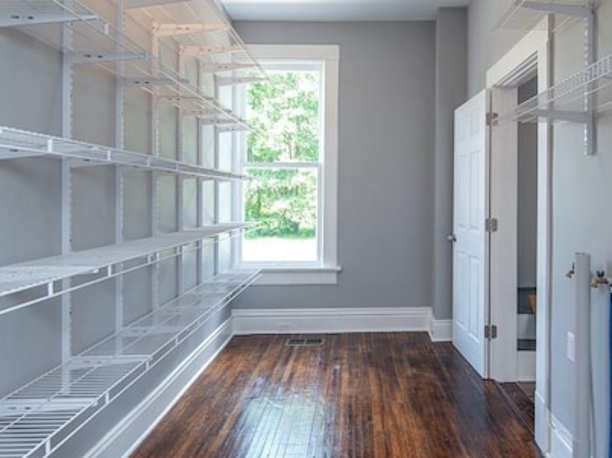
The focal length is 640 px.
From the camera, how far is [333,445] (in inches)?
117

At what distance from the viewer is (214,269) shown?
16.0 ft

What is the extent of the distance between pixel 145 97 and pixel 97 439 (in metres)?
1.62

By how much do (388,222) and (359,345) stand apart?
1.14 metres

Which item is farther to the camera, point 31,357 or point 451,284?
point 451,284

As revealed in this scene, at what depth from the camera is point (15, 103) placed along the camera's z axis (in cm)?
191

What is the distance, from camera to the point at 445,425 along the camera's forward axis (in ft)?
10.7

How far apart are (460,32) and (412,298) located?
224 centimetres

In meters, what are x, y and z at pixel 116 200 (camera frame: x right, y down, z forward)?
(-0.82, -0.12, 2.72)

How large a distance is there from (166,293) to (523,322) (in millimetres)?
2484

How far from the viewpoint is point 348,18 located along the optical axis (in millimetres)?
5492

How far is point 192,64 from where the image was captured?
4219 millimetres

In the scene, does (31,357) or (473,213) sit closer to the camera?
(31,357)

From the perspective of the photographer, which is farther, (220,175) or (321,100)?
(321,100)

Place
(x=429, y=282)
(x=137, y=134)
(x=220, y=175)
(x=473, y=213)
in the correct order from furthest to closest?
1. (x=429, y=282)
2. (x=473, y=213)
3. (x=220, y=175)
4. (x=137, y=134)

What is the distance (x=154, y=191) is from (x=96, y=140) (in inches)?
28.9

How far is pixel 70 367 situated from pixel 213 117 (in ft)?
7.92

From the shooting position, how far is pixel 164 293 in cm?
352

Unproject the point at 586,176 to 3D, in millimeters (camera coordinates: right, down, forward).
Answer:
(1071, -198, 2484)

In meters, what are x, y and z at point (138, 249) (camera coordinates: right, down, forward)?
(-0.64, 0.08, 2.40)

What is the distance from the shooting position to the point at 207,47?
12.7 ft

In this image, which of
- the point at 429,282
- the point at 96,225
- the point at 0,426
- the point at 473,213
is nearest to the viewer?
the point at 0,426

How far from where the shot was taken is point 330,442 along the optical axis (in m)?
3.02
